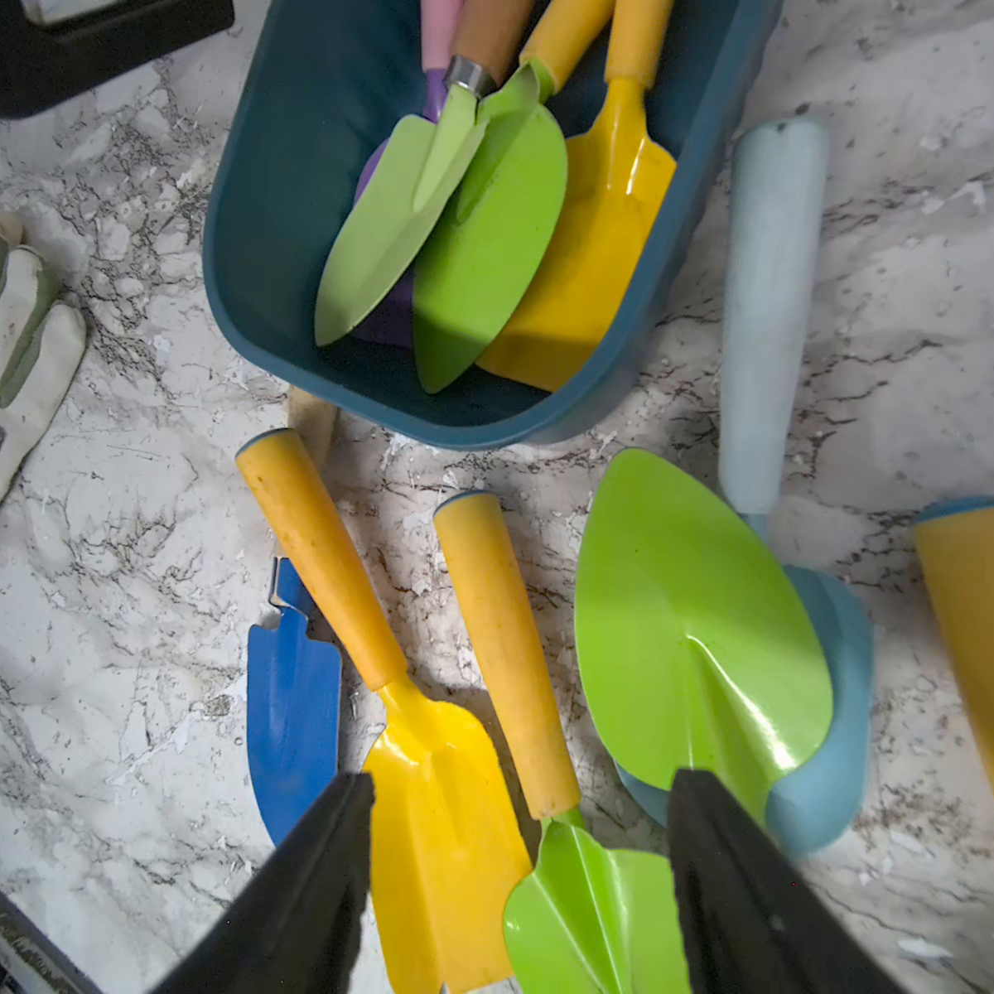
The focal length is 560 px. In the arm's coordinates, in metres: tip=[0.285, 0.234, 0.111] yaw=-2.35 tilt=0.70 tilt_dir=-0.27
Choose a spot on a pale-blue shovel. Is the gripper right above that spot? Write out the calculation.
Pale-blue shovel: at (771, 308)
Where the gripper would land: (617, 701)
Error right in the image ≈ 0.049 m
Error up in the image ≈ 0.105 m
Image right, in the arm's axes = (cos(yaw), sin(yaw)) = (cos(-2.35), sin(-2.35)) = (-0.703, -0.711)
Image up, in the arm's axes = (-sin(yaw), cos(yaw)) = (0.711, -0.703)
Move = error right · image right + error up · image up = 0.049 · (-0.703, -0.711) + 0.105 · (0.711, -0.703) = (0.040, -0.109) m
Target = tip + move = (0.285, 0.234) + (0.040, -0.109) = (0.325, 0.125) m
Length of the move = √(0.040² + (-0.109)²) = 0.116 m
Lined up (within 0.02 m)? 0.116 ≥ 0.02, so no
